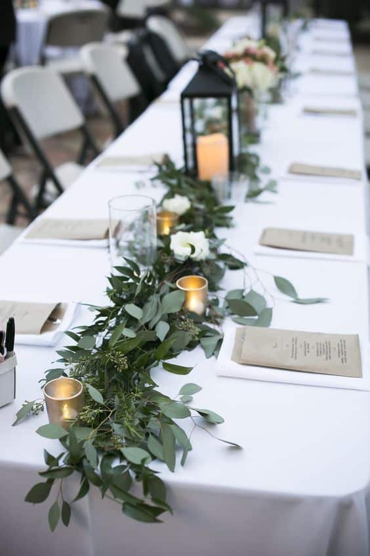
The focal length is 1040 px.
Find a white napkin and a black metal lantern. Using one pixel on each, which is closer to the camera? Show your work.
White napkin: at (69, 242), depth ≈ 251.1 cm
Black metal lantern: at (210, 112), depth ≈ 286.5 cm
Compare the depths: 251.1 < 286.5
Closer to the camera: white napkin
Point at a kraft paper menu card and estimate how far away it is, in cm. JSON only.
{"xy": [298, 351], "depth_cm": 200.2}
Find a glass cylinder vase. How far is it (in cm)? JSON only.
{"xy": [132, 231], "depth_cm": 226.1}
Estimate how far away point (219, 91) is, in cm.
271.9
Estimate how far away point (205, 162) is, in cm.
280.0
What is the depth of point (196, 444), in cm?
180.4
